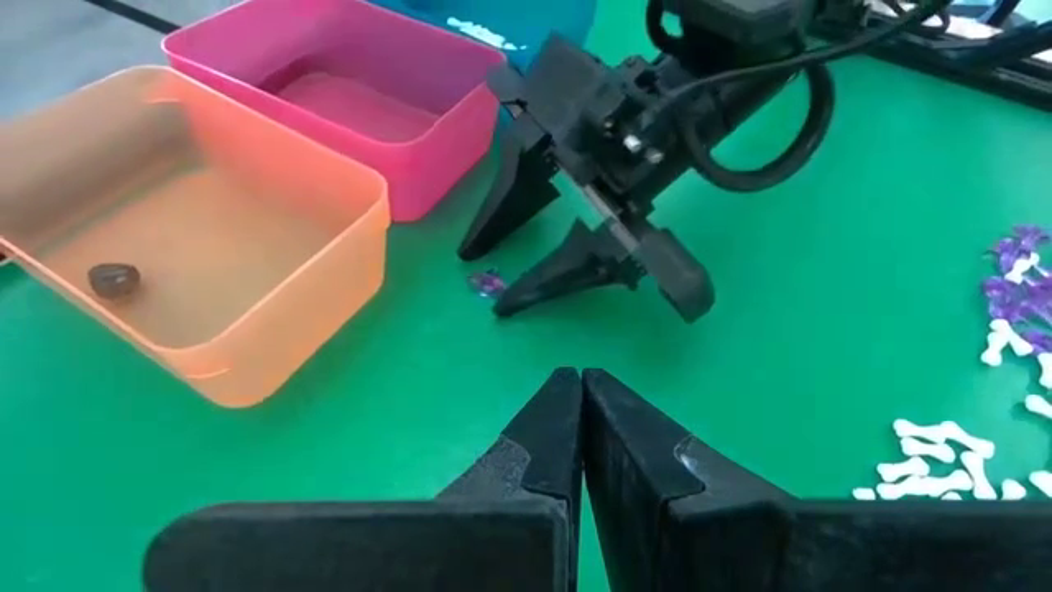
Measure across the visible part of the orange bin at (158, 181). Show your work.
True span ≈ 19.6 cm
Edge pixels: (43, 110), (344, 321)
Span in the image = √((344 − 43)² + (321 − 110)²) = 368 px
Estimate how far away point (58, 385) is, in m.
0.266
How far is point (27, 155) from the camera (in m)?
0.282
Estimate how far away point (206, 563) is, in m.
0.037
